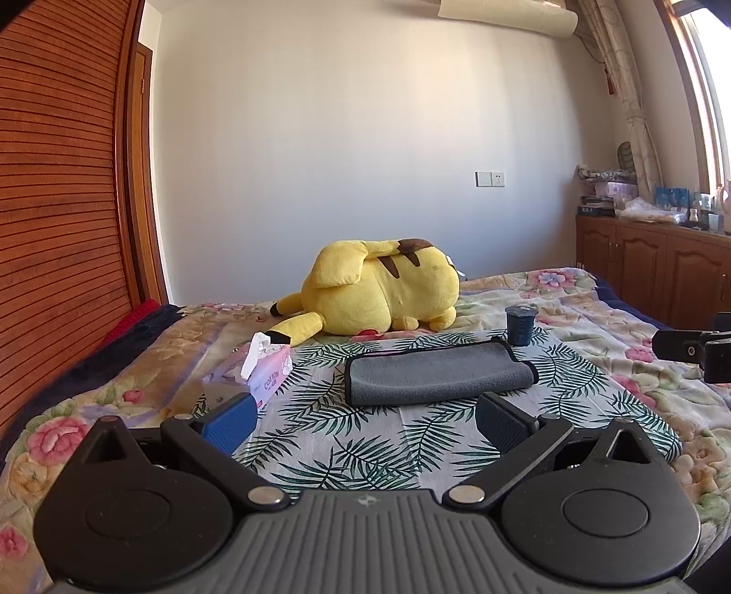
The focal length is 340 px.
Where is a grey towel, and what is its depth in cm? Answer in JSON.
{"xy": [420, 376], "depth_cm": 53.2}
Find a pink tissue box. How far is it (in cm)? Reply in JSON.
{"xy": [222, 384], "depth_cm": 45.2}
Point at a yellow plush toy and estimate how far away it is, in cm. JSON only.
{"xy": [359, 285], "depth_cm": 77.4}
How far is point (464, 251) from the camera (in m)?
1.813
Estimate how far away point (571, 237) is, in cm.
177.9
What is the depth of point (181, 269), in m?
1.792
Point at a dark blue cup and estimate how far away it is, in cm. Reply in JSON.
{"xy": [521, 316], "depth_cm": 60.5}
